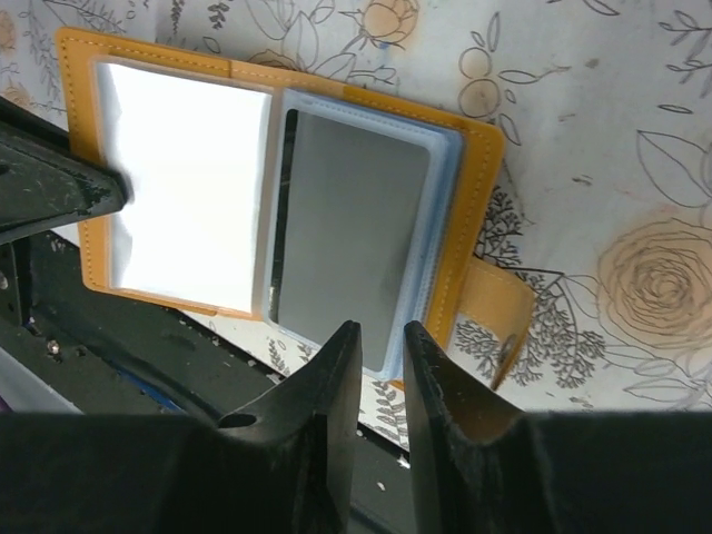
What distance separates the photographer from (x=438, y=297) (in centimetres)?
16.1

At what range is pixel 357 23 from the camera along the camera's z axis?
15.7 cm

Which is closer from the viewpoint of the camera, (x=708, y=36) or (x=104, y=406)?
(x=708, y=36)

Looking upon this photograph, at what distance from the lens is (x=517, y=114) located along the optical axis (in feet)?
0.457

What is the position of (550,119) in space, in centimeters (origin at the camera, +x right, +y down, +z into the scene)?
(5.6, -4.2, 13.5)

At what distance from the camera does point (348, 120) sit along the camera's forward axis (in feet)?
0.503

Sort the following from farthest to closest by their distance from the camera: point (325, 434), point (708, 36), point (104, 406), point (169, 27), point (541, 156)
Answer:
point (104, 406) > point (169, 27) > point (541, 156) > point (708, 36) > point (325, 434)

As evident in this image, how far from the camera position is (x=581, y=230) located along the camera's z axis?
0.139 m

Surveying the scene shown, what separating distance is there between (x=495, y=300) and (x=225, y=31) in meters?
0.141

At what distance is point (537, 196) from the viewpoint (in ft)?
0.470

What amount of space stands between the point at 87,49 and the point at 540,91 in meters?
0.147

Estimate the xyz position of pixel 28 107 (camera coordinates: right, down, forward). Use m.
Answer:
(-0.173, -0.084, 0.264)

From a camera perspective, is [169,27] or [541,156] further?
[169,27]

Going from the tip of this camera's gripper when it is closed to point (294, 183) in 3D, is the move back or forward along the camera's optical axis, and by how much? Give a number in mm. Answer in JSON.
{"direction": "forward", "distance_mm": 23}

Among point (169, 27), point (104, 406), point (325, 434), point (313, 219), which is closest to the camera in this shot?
point (325, 434)

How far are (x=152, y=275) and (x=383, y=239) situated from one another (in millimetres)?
101

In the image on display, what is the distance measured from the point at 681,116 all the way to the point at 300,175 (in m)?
0.115

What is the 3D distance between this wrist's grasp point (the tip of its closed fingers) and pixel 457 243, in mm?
37

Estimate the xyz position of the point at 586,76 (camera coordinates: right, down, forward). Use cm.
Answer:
(6.3, -5.2, 12.7)

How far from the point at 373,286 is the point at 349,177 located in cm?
3.8

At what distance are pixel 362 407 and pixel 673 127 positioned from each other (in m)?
0.151

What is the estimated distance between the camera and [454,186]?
5.79 inches

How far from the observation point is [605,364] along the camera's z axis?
0.147 m

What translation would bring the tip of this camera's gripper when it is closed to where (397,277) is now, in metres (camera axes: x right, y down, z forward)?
(0.006, -0.016, 0.013)

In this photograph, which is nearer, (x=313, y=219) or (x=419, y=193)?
(x=419, y=193)

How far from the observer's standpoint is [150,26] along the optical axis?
203 mm

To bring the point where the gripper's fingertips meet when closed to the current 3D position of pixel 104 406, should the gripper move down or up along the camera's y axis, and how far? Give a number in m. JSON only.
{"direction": "down", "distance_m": 0.069}
